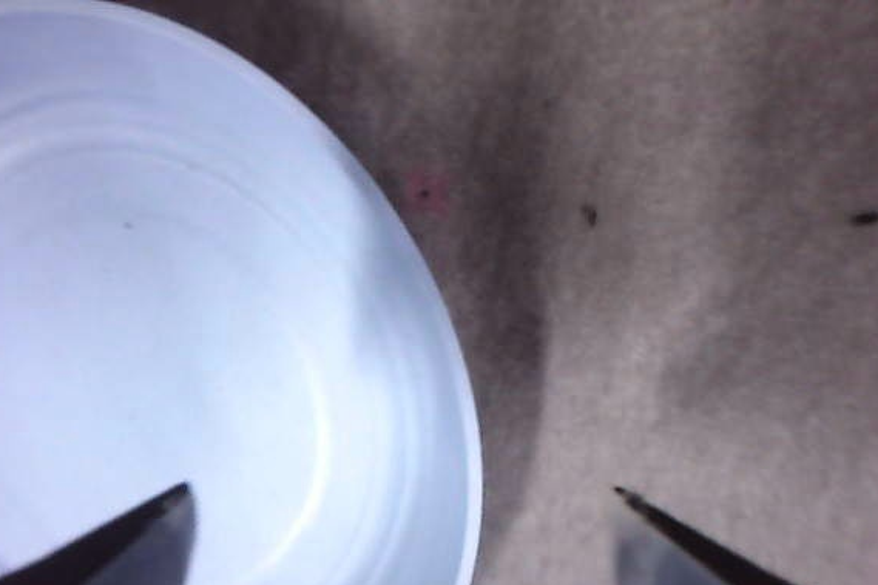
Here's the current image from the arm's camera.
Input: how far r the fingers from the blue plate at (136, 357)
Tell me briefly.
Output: Measured at the fingertips, my distance to the blue plate at (136, 357) is 10.4 cm.
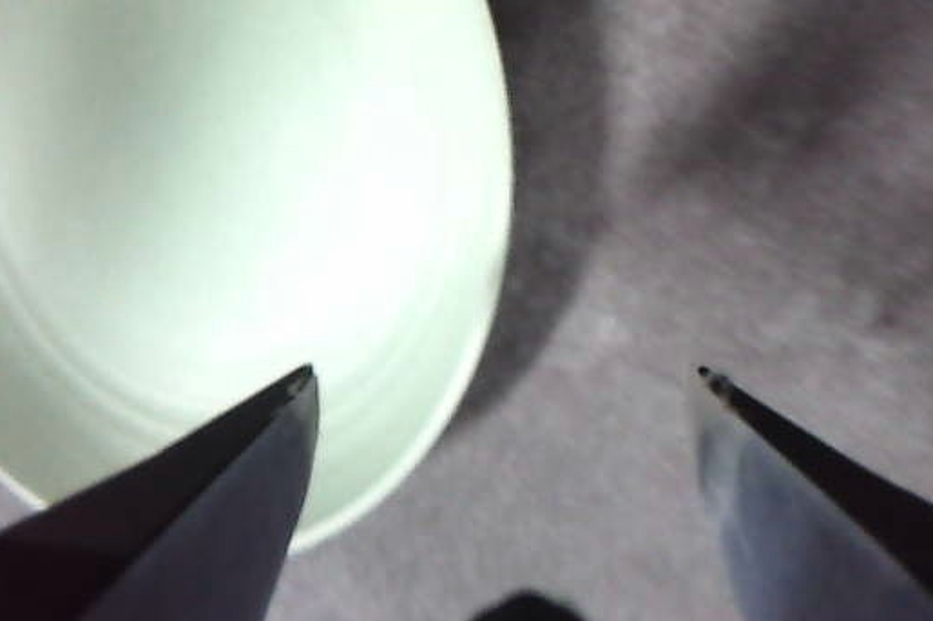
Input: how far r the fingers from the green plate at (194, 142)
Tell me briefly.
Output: Measured at the fingertips, my distance to the green plate at (194, 142) is 12.1 cm.
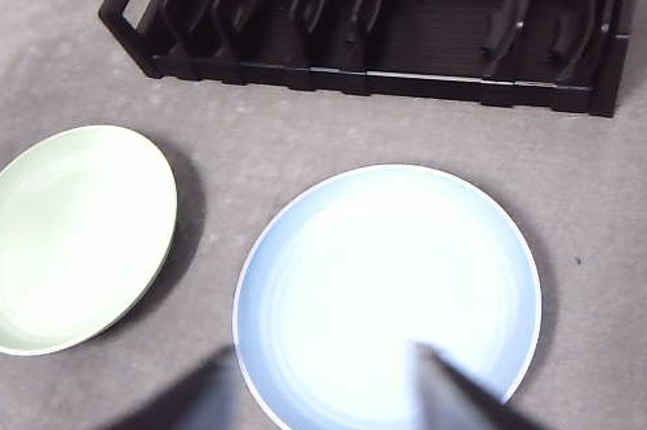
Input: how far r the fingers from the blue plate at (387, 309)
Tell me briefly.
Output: Measured at the fingertips, my distance to the blue plate at (387, 309) is 27.5 cm.
